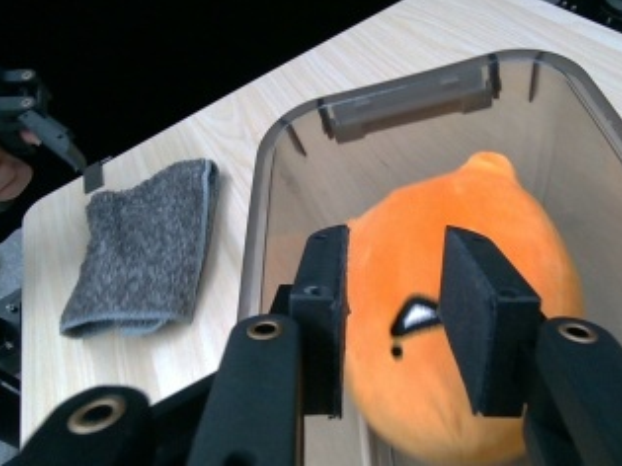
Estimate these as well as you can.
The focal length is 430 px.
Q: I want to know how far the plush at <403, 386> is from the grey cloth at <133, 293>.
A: About 0.231m
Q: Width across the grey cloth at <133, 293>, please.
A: About 0.093m
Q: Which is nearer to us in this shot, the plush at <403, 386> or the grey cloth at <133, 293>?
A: The plush
